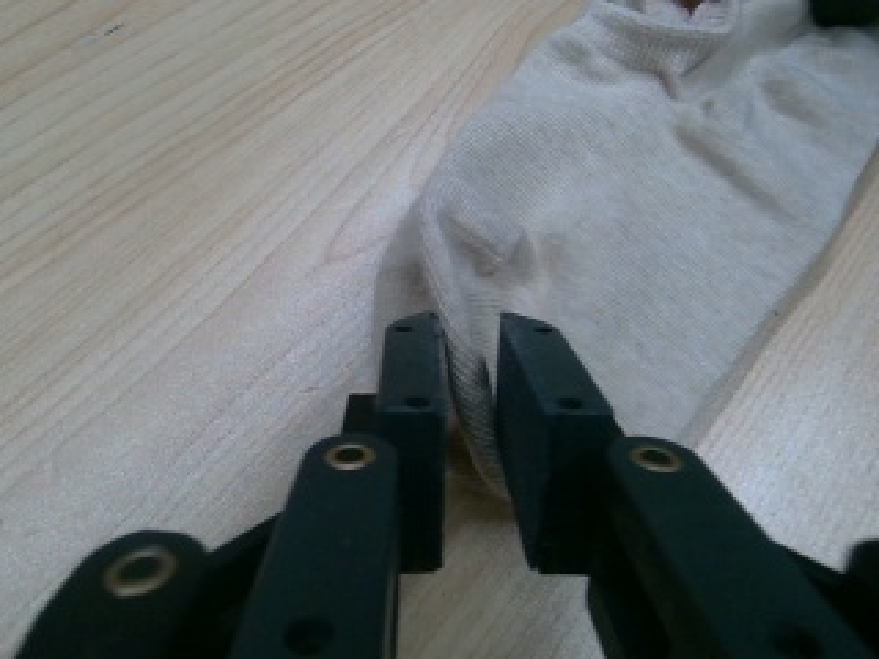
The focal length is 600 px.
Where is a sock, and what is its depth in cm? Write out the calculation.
Location: (630, 210)
Edges: (478, 110), (770, 321)
Size in the image = √((770 − 478)² + (321 − 110)²) = 360 px
True size ≈ 8.4 cm
Distance from the camera = focal length × true size ÷ size in the image = 600 × 8.4 ÷ 360 = 14.0 cm
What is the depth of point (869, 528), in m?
0.123
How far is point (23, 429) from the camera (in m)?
0.128
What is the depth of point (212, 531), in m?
0.120
